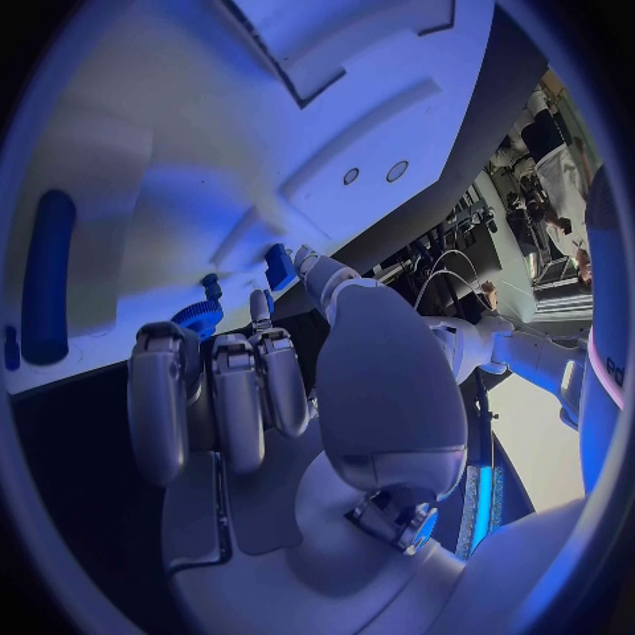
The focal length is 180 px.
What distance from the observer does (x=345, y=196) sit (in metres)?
0.125

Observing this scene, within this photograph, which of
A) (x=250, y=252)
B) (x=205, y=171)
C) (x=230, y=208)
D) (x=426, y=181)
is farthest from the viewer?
(x=426, y=181)

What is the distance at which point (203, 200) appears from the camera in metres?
0.073

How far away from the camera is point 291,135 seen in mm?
69

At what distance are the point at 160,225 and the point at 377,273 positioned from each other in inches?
64.61

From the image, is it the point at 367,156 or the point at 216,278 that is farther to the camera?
the point at 216,278

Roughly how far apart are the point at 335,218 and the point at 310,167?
0.063 meters

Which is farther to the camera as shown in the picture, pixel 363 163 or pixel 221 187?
pixel 363 163

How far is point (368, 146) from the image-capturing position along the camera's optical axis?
85 mm

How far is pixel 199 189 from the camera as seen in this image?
0.067m

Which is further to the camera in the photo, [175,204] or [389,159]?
[389,159]

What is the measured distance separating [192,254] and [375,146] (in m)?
0.129

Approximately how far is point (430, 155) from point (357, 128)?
96 mm

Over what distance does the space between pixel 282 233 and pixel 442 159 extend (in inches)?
7.05

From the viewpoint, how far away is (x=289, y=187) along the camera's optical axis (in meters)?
0.097

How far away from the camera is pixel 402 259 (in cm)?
140.0

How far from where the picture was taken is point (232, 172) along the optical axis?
70mm

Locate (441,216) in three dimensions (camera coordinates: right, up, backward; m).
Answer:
(0.369, 0.234, -0.405)

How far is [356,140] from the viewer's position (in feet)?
0.260

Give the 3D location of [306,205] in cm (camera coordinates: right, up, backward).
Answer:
(-0.5, 6.2, -11.3)

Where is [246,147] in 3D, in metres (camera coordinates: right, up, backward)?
(-0.030, 0.061, -0.063)

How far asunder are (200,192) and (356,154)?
0.289 ft

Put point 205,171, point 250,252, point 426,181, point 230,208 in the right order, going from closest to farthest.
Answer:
point 205,171 → point 230,208 → point 250,252 → point 426,181
